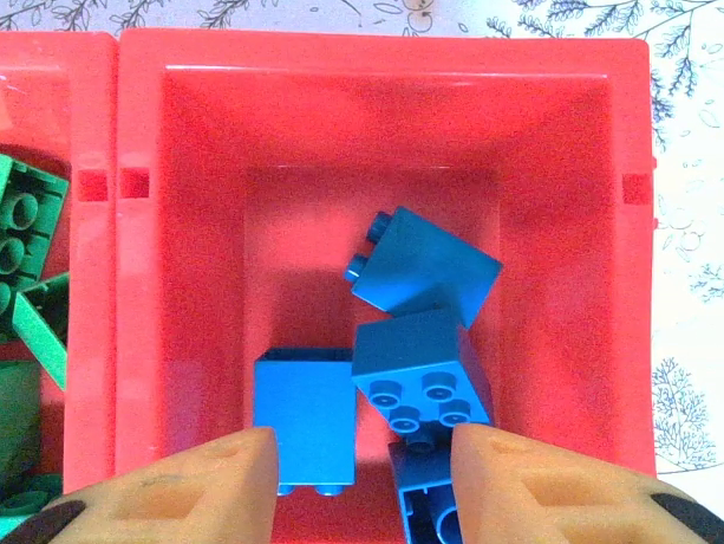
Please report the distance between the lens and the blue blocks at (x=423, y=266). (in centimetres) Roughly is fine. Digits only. 15
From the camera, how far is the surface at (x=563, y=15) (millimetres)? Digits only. 184
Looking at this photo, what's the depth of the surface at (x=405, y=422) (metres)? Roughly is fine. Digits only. 0.14
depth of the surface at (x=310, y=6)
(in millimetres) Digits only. 181
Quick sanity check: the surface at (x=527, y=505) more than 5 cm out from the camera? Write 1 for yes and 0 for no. 1
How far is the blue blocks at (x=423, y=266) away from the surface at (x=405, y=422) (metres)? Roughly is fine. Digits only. 0.05
